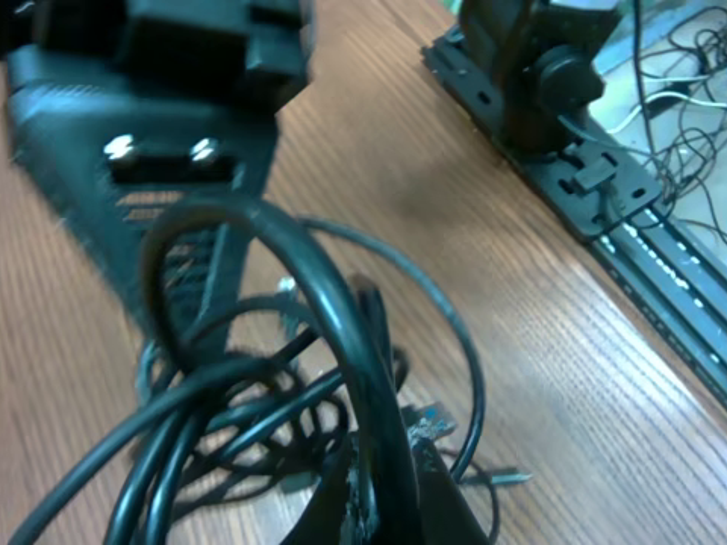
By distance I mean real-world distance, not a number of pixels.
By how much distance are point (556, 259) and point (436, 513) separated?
343 mm

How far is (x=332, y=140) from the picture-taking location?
1.547 ft

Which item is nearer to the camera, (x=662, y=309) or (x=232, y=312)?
(x=232, y=312)

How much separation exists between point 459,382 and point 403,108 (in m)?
0.261

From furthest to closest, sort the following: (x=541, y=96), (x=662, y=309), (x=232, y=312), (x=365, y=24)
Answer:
(x=365, y=24)
(x=662, y=309)
(x=541, y=96)
(x=232, y=312)

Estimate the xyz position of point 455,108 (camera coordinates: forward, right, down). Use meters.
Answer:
(0.448, 0.085, -0.151)

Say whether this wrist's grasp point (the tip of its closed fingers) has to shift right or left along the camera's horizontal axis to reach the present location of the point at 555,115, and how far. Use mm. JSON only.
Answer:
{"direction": "right", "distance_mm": 116}

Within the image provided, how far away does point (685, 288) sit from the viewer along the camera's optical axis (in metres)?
0.323

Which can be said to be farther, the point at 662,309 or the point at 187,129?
the point at 662,309

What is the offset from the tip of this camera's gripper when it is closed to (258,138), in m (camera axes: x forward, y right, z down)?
(0.055, -0.037, -0.074)

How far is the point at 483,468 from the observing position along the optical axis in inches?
13.05

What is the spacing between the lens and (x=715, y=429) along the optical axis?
0.301 meters

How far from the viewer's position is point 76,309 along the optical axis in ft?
1.562

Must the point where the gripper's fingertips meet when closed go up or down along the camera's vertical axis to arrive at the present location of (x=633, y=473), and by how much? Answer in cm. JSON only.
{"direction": "down", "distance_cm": 9.6}

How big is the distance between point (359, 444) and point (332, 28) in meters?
0.538

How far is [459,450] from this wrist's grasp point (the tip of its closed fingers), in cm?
26.7

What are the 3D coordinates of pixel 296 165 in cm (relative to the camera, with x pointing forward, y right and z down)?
(47.2, -6.3, -10.1)

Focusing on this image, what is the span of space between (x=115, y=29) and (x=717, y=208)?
1373mm

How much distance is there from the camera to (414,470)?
0.072m

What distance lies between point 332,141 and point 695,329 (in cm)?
33.8

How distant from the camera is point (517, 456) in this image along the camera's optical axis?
32.9 centimetres

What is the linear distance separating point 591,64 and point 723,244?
1.107 metres

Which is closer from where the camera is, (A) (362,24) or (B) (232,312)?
(B) (232,312)

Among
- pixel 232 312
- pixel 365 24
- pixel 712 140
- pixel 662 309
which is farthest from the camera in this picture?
pixel 712 140

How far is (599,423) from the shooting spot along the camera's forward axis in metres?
0.322

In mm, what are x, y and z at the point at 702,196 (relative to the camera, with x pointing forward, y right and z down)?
(1161, 841, -190)

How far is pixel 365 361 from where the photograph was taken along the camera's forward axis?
0.249 ft
